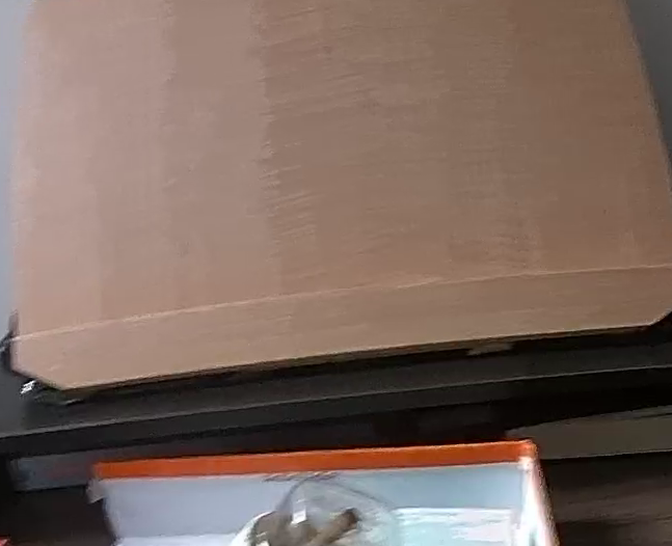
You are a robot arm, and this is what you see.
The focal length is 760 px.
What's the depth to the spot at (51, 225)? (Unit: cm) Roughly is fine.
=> Somewhere near 44 cm.
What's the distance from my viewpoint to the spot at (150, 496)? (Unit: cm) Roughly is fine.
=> It's 39 cm away.
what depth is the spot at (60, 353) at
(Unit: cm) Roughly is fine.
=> I'd estimate 40 cm.
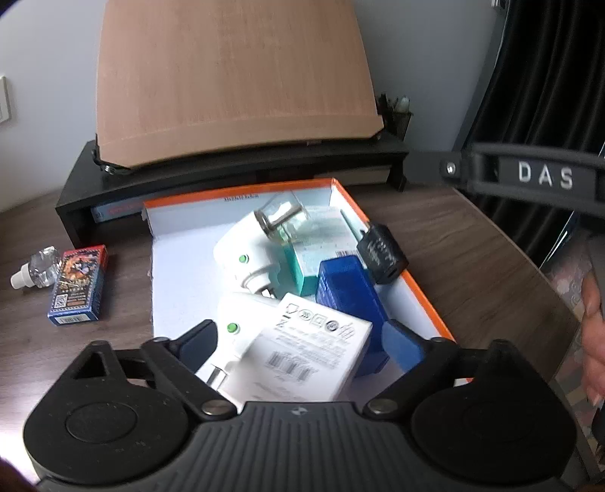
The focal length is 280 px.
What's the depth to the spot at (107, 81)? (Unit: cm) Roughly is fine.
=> Somewhere near 22 cm.
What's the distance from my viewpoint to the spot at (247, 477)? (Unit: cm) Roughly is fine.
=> It's 4 cm away.
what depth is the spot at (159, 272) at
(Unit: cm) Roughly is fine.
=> I'd estimate 26 cm.
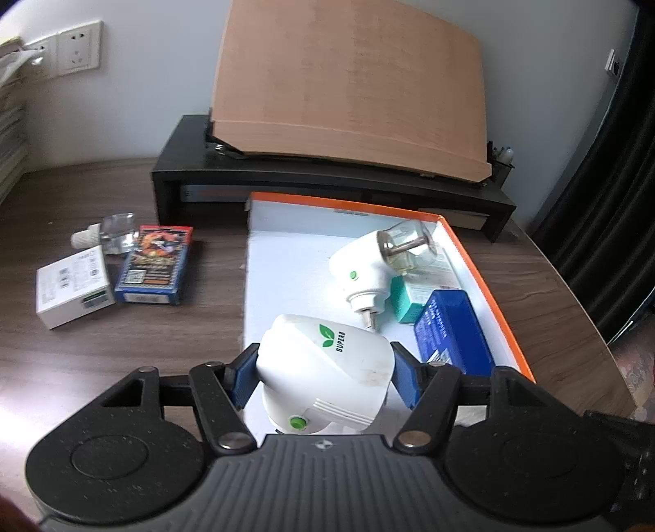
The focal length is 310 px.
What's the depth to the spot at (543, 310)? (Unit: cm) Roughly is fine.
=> Somewhere near 36 cm.
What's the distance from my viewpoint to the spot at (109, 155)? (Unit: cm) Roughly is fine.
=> It's 39 cm away.
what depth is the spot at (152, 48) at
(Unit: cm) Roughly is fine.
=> I'd estimate 29 cm.
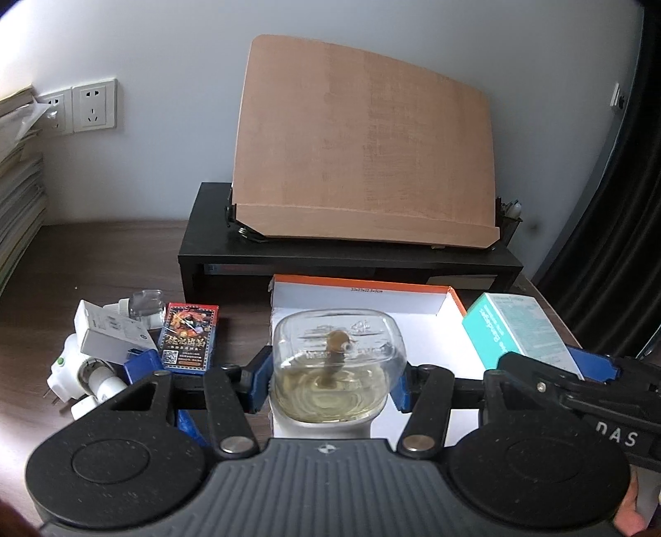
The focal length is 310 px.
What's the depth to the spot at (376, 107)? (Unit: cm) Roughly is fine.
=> Somewhere near 35 cm.
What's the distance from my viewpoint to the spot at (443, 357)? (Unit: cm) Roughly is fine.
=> It's 33 cm away.
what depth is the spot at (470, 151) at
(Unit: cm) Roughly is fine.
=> I'd estimate 40 cm.
